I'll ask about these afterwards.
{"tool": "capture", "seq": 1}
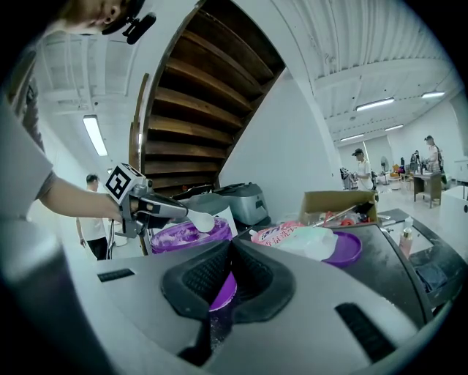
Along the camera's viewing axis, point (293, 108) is 108.8 centimetres out.
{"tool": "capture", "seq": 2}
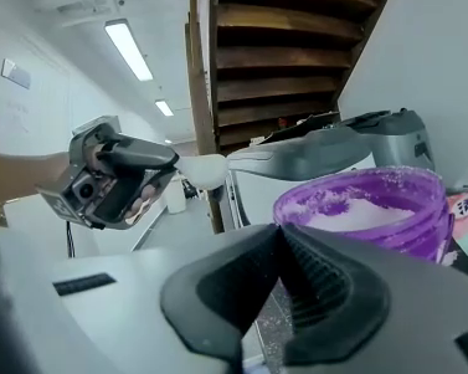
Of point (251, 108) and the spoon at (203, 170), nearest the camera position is the spoon at (203, 170).
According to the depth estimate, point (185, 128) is 442.9 centimetres from the camera.
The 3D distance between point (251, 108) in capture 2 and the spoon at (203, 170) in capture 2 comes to 152.9 centimetres.
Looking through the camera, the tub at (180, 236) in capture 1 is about 26.6 centimetres away.
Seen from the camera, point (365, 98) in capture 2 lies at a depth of 119.3 centimetres.
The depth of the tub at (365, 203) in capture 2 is 22.0 centimetres.
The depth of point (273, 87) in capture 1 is 114.8 centimetres.
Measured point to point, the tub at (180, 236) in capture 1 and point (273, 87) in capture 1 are 183.8 centimetres apart.
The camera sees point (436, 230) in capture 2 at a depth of 8.4 centimetres.
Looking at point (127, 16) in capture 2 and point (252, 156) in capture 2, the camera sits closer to point (252, 156) in capture 2.
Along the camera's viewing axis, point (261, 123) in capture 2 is 175.9 centimetres out.
